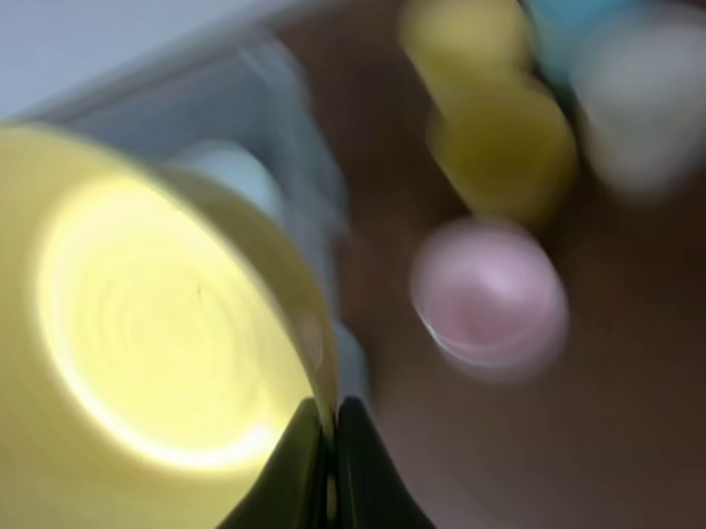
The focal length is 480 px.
<question>How far does the camera sit from the pink cup at (491, 296)? Answer in cm. Roughly is fine. Format: JSON</question>
<answer>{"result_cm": 33}</answer>
<question>Depth estimate for pixel (358, 232), please. Answer in cm. Roughly is fine. Format: JSON</question>
<answer>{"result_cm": 41}</answer>
<question>Which is closer to where the photo was taken from, pixel (540, 47) or pixel (121, 91)? Format: JSON</question>
<answer>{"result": "pixel (540, 47)"}</answer>
<question>Camera distance of pixel (0, 362)? Answer in cm. Roughly is fine. Format: JSON</question>
<answer>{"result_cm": 13}</answer>
